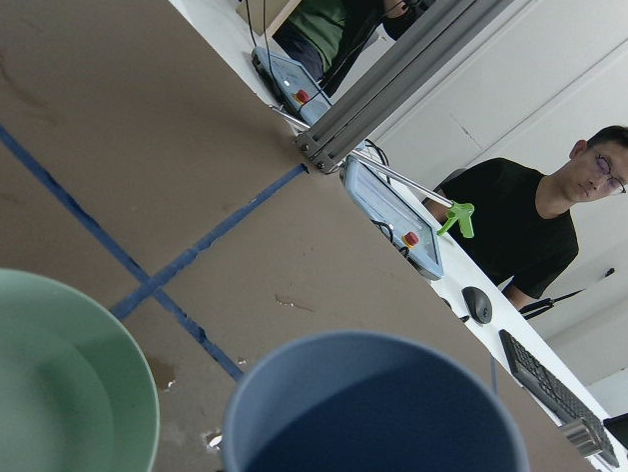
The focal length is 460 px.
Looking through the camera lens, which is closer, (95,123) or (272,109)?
(95,123)

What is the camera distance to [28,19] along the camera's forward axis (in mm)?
393

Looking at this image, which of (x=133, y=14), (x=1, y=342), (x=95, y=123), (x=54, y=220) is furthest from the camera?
(x=133, y=14)

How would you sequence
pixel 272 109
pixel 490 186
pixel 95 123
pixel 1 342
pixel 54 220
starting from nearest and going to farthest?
pixel 1 342, pixel 54 220, pixel 95 123, pixel 272 109, pixel 490 186

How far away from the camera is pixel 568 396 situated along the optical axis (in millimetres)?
1164

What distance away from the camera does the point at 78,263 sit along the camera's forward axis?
281 mm

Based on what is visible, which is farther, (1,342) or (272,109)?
(272,109)

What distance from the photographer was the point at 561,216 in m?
1.519

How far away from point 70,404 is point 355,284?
35.0 centimetres

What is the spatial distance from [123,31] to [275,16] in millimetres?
792

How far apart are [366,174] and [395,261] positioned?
43.6 cm

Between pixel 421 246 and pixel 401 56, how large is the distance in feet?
1.743

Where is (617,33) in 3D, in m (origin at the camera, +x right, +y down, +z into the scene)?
(1.396, -0.931, 2.103)

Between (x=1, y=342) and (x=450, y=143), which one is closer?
(x=1, y=342)

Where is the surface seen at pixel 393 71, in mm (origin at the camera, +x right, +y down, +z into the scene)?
(98, -201, 564)

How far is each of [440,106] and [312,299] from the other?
2198mm

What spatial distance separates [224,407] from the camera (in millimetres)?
294

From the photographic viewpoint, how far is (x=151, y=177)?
0.380m

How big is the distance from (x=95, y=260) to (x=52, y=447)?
119mm

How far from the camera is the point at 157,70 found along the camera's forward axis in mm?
497

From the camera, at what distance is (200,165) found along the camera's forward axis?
0.444m

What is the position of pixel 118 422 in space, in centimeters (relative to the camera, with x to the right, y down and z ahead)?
(-9.1, 8.7, 21.6)

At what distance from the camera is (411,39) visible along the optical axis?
1.791ft
